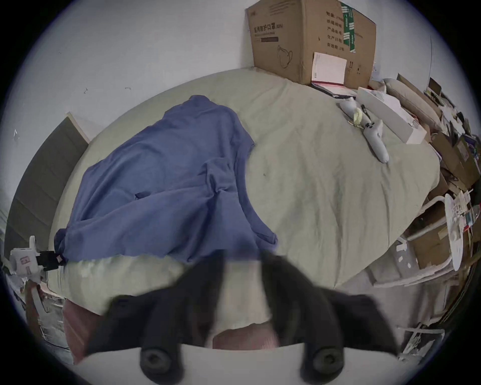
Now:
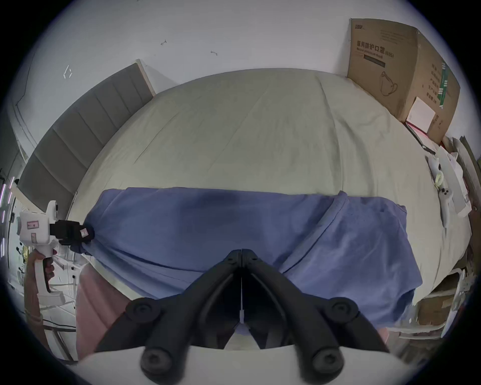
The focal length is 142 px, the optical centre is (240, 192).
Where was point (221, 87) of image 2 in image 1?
[131, 122]
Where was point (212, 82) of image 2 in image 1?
[127, 118]
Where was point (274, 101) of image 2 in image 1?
hidden
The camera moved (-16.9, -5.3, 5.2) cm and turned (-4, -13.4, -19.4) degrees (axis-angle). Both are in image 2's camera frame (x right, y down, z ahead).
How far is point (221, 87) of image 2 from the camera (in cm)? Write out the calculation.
In image 1: (131, 122)
Lens distortion: too large to triangulate
Depth ≈ 50.8 cm
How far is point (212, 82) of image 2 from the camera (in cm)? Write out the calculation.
In image 1: (127, 118)
Lens distortion: too large to triangulate
Depth ≈ 60.3 cm
